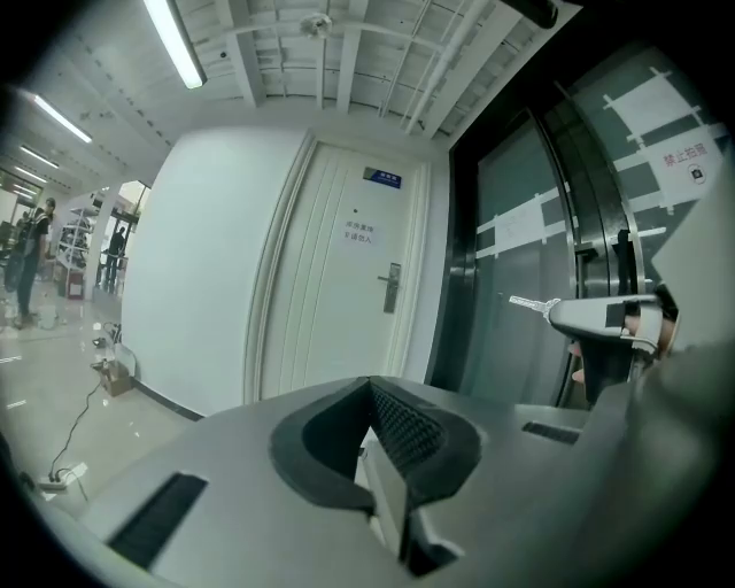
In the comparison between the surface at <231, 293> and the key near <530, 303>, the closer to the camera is the key near <530, 303>.
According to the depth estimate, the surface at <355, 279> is 43.4 inches from the camera.
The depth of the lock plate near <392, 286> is 44.6 inches.
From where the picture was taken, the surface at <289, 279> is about 40.7 inches away.
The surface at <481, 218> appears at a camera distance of 40.1 inches.
